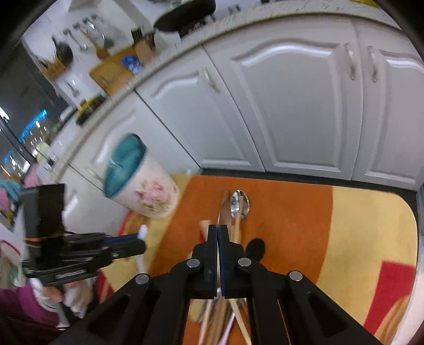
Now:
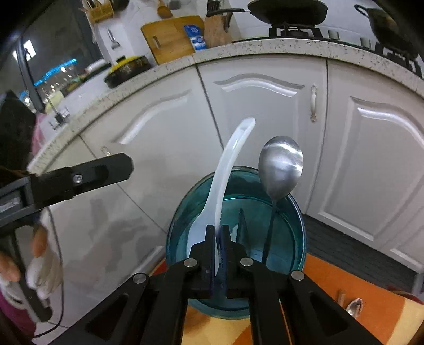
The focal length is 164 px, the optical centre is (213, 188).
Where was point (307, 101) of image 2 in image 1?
[206, 81]
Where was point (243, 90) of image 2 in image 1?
[168, 94]
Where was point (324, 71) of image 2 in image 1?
[205, 53]
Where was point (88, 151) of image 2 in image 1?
[77, 173]
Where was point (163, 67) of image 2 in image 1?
[109, 100]
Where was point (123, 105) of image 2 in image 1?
[91, 136]
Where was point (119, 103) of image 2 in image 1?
[89, 135]
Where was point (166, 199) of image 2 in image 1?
hidden
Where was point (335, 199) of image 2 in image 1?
[277, 146]
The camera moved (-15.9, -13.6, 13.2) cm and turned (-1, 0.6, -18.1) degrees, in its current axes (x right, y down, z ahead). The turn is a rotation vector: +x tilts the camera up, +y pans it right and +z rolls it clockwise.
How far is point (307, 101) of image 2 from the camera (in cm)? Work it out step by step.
Match in image 1: (206, 81)
Lens distortion: too large to triangulate
Depth: about 33.8 cm
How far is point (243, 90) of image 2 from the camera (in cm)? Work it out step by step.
Match in image 1: (168, 94)
Lens distortion: too large to triangulate
Depth: about 45.3 cm
